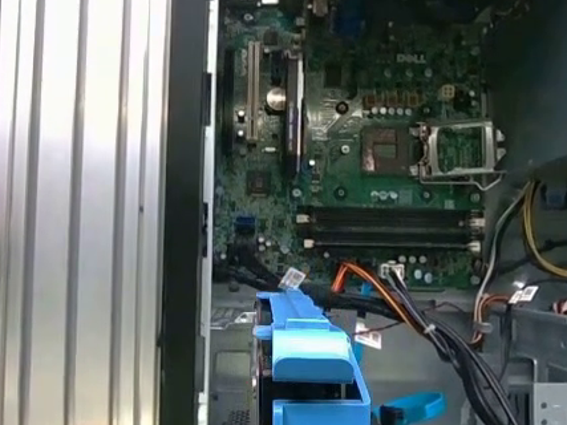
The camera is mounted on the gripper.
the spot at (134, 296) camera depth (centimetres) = 46
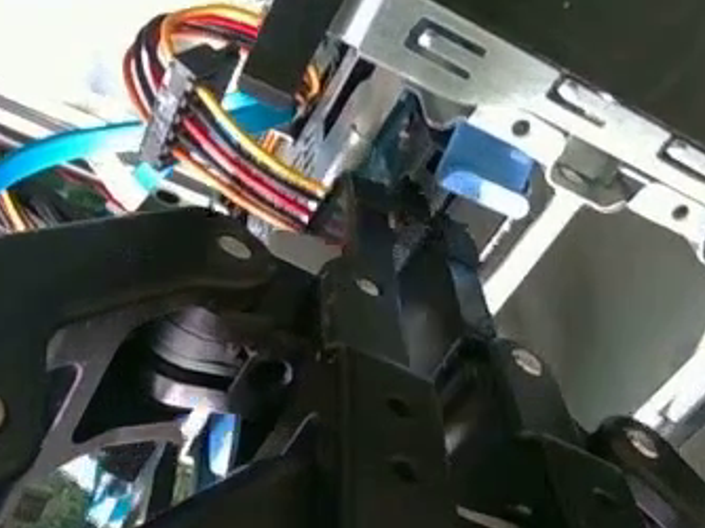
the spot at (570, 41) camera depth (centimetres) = 12
